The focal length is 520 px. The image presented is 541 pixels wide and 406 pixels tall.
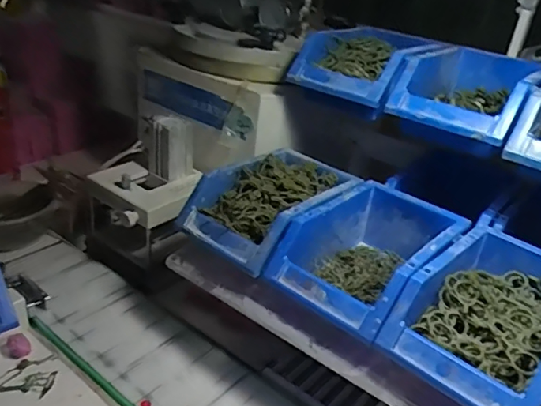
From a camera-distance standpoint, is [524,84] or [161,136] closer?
[524,84]

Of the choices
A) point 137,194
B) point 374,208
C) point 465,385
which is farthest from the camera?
point 137,194

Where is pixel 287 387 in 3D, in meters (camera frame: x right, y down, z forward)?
(0.019, 0.197, 0.556)

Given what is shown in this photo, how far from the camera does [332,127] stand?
75.2cm

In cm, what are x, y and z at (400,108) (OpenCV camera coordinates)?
(13.5, -9.8, 54.1)

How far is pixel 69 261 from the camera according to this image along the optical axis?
70.7 centimetres

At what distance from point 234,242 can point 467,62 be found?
14.40 inches

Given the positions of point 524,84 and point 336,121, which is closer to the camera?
point 524,84

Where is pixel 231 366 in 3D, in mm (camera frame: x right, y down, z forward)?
(-42, 179, 566)

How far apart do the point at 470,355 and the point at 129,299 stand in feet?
1.326

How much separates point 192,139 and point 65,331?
0.932 feet

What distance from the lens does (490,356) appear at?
0.416 meters

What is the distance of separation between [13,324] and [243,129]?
1.148 ft

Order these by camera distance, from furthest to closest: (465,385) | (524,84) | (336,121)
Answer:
(336,121) → (524,84) → (465,385)

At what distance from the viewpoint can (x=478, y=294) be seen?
0.463m

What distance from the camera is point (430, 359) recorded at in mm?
411

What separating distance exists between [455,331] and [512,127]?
0.651 ft

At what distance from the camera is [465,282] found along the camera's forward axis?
0.476m

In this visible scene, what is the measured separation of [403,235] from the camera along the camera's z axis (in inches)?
22.94

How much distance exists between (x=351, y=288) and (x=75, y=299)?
0.340 m

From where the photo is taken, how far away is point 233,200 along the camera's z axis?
0.572 meters

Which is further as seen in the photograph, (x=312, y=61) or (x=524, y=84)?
(x=312, y=61)

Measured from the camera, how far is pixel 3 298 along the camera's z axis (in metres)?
0.494
